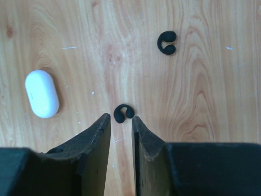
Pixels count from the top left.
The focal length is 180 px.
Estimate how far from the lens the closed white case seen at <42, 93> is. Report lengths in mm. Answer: 232 mm.
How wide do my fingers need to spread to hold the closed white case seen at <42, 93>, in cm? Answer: 3.9 cm.
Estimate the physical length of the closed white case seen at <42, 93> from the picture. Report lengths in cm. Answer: 6.6 cm.
